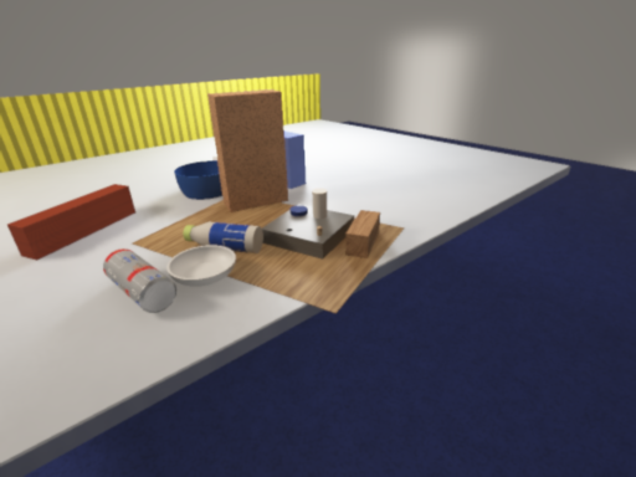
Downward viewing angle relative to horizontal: 27 degrees
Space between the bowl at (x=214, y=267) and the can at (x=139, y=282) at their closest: 0.8 cm
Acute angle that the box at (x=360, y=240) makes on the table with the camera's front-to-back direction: 20 degrees
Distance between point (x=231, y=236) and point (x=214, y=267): 6.3 cm
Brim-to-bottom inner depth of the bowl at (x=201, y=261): 2.3 cm
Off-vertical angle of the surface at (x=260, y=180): 0 degrees
